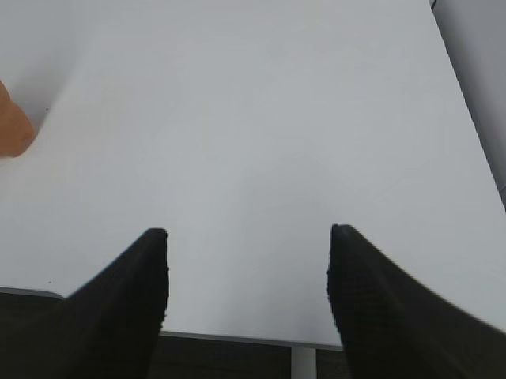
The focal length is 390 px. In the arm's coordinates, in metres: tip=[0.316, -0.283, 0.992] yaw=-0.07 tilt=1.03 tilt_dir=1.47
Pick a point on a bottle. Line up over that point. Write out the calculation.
Bottle: at (16, 130)
Where the gripper would land: (233, 371)
Error right in the image ≈ -0.231 m
Error up in the image ≈ 0.229 m
Image right, in the arm's axes = (cos(yaw), sin(yaw)) = (cos(-0.07), sin(-0.07)) = (0.998, -0.070)
Image up, in the arm's axes = (-sin(yaw), cos(yaw)) = (0.070, 0.998)
Move = error right × image right + error up × image up = -0.231 × (0.998, -0.070) + 0.229 × (0.070, 0.998) = (-0.215, 0.245) m
Target = tip + move = (0.316, -0.283) + (-0.215, 0.245) = (0.101, -0.038) m
Distance to move = √((-0.215)² + 0.245²) = 0.326 m
Lined up before moving (within 0.02 m)? 0.326 ≥ 0.02, so no
